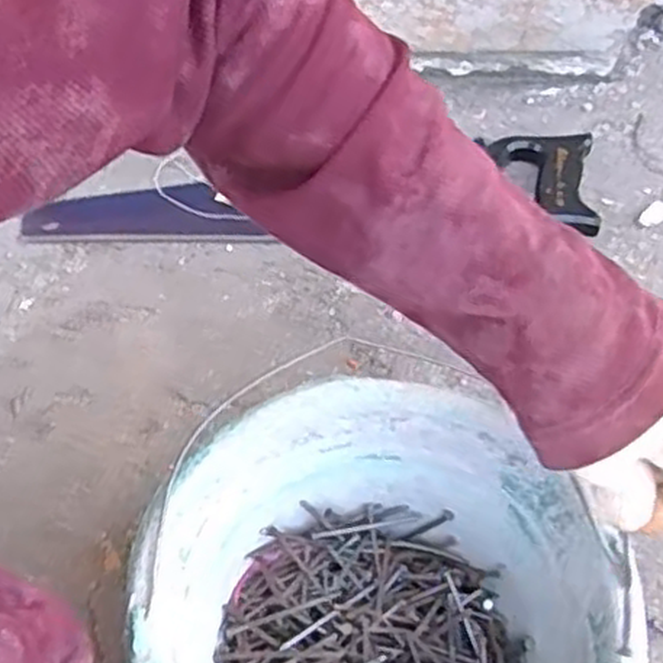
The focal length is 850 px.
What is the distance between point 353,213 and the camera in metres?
0.351

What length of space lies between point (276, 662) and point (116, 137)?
35.6 centimetres

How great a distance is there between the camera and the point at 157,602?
45.1 centimetres

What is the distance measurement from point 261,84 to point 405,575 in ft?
1.177

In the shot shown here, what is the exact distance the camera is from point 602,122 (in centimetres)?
88.6

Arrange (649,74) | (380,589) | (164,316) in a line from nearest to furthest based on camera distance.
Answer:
(380,589), (164,316), (649,74)

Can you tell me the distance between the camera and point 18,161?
24.7 centimetres

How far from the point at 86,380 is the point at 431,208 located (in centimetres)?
45.2

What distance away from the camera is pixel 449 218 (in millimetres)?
334

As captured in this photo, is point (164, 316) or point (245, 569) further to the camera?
point (164, 316)

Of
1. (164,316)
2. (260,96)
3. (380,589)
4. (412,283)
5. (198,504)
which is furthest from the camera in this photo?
(164,316)

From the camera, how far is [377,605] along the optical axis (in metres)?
0.542

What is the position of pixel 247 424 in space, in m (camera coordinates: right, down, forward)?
(-0.050, 0.055, 0.504)

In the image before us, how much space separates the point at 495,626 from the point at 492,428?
0.145 meters

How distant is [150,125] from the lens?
282 millimetres

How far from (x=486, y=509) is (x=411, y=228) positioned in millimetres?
269

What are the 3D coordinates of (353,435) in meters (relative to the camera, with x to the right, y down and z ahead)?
(0.013, 0.065, 0.536)

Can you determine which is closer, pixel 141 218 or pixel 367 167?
pixel 367 167

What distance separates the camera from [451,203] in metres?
0.330

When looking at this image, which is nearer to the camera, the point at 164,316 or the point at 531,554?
the point at 531,554

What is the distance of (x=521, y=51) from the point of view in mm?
846

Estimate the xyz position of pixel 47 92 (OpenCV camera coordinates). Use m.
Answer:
(-0.085, -0.072, 0.252)

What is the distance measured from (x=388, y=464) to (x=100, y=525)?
23.1 cm
